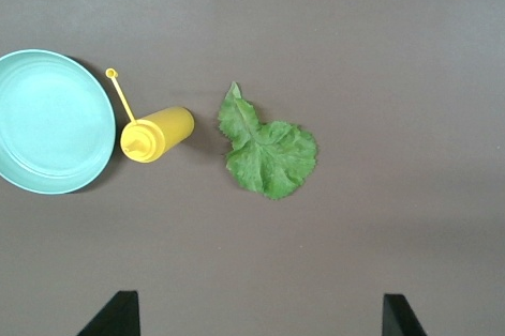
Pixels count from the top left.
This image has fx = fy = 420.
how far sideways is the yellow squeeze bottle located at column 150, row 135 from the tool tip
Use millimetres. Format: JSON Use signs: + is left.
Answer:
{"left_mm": 135}
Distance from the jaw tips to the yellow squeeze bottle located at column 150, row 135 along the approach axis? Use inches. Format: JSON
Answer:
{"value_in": 10.9}
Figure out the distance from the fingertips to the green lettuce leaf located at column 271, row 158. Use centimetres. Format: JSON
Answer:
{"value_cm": 41.7}
